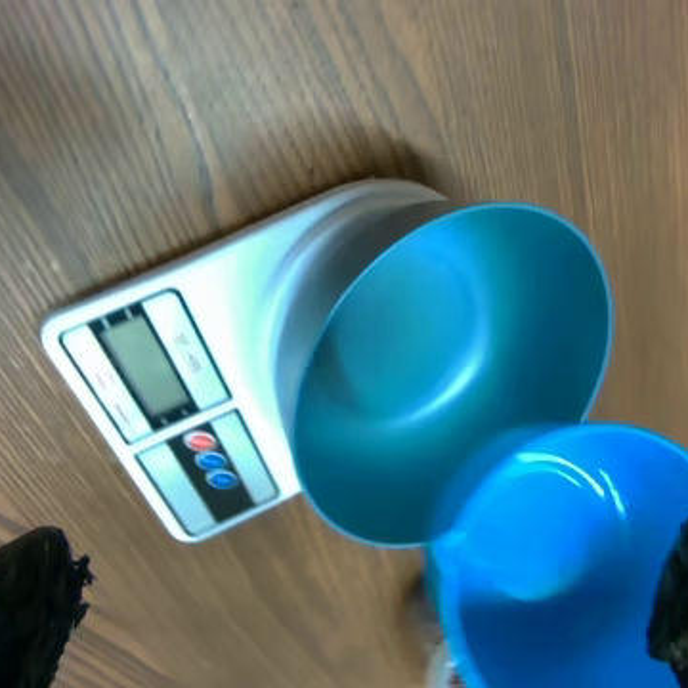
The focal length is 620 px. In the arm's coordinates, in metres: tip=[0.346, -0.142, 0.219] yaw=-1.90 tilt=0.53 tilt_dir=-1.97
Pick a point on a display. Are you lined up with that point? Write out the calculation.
Display: pixel (130, 341)
Where the gripper would land: (113, 208)
Gap right in the image ≈ -0.006 m (measured in the arm's xy plane; from this camera angle, the point appears right of the landing spot)
Gap up in the image ≈ -0.055 m
Image right, in the arm's axes = (cos(yaw), sin(yaw)) = (cos(-1.90), sin(-1.90)) = (-0.323, -0.946)
Image up, in the arm's axes = (-sin(yaw), cos(yaw)) = (0.946, -0.323)
Move = gap right × image right + gap up × image up = -0.006 × (-0.323, -0.946) + (-0.055) × (0.946, -0.323) = (-0.050, 0.023) m
New position = tip + move = (0.346, -0.142) + (-0.050, 0.023) = (0.296, -0.119) m
Length of the move = √((-0.050)² + 0.023²) = 0.055 m
Lined up (within 0.02 m)? 0.055 ≥ 0.02, so no
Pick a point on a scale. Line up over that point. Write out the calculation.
Scale: pixel (180, 350)
Where the gripper would land: (113, 208)
Gap right in the image ≈ 0.014 m
Gap up in the image ≈ -0.064 m
Image right, in the arm's axes = (cos(yaw), sin(yaw)) = (cos(-1.90), sin(-1.90)) = (-0.323, -0.946)
Image up, in the arm's axes = (-sin(yaw), cos(yaw)) = (0.946, -0.323)
Move = gap right × image right + gap up × image up = 0.014 × (-0.323, -0.946) + (-0.064) × (0.946, -0.323) = (-0.065, 0.007) m
New position = tip + move = (0.346, -0.142) + (-0.065, 0.007) = (0.281, -0.135) m
Length of the move = √((-0.065)² + 0.007²) = 0.065 m
Lined up already (within 0.02 m)? 0.065 ≥ 0.02, so no
